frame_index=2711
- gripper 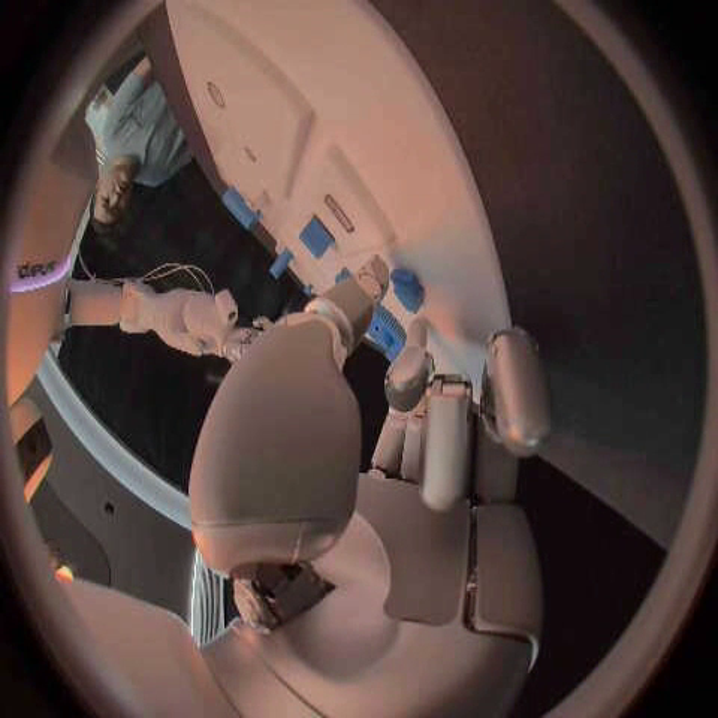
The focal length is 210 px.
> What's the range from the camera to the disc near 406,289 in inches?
4.7
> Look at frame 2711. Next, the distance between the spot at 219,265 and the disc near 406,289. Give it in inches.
33.3
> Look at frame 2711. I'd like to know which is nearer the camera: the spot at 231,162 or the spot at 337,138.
spot at 337,138
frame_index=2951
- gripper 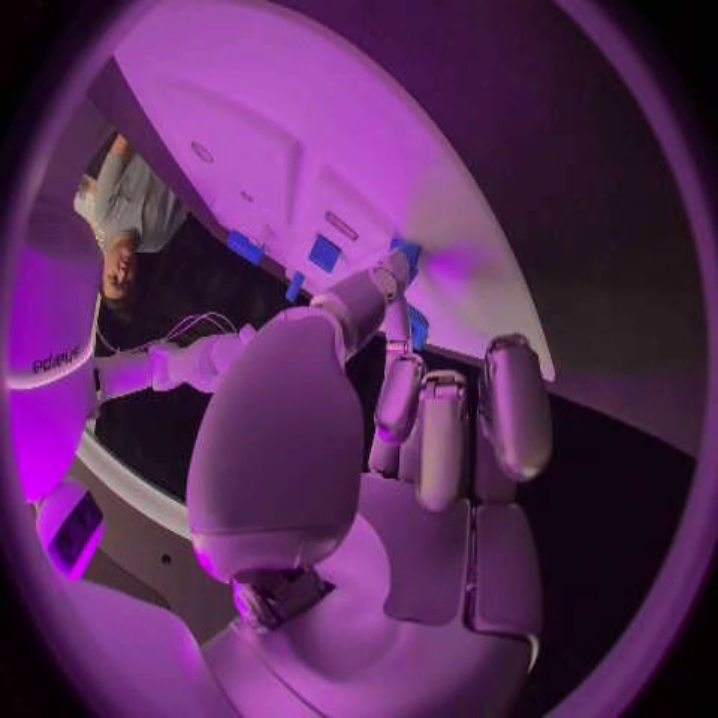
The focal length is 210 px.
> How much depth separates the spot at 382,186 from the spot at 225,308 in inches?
25.0
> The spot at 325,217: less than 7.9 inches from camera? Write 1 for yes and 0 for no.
1
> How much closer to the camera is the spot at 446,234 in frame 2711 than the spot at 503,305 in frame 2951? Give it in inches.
1.2
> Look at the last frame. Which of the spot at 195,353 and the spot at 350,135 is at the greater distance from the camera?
spot at 195,353
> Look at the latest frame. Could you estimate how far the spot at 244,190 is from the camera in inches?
5.2
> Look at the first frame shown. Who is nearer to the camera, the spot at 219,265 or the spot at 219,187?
spot at 219,187
